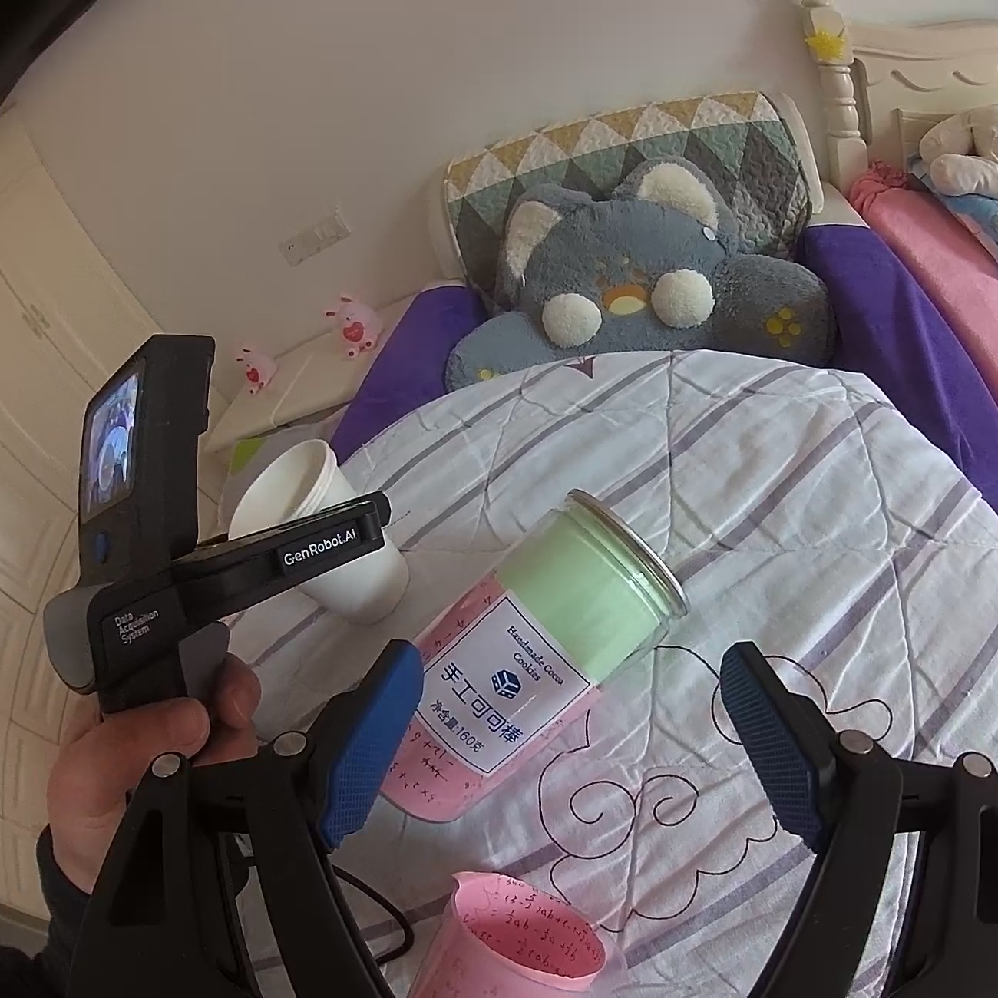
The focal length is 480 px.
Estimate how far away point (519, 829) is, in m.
0.168
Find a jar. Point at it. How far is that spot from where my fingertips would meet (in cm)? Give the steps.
Where the fingertips would meet: at (573, 657), depth ≈ 12.9 cm
Jar: at (520, 656), depth ≈ 14.8 cm
Forward = object depth − fingertip depth = 14.8 − 12.9 = 1.9 cm
Right of the fingertips ≈ -1.7 cm
Down from the fingertips ≈ 0.5 cm
Straight-line distance = √(forward² + right² + down²) = √(1.9² + (-1.7)² + 0.5²) = 2.6 cm
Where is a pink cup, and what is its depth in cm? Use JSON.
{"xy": [516, 930], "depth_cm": 13.4}
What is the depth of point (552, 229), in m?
0.655
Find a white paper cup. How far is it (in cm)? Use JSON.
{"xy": [281, 497], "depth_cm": 21.8}
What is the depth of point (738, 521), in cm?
21.1
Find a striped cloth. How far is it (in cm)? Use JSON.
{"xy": [814, 531], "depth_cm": 19.3}
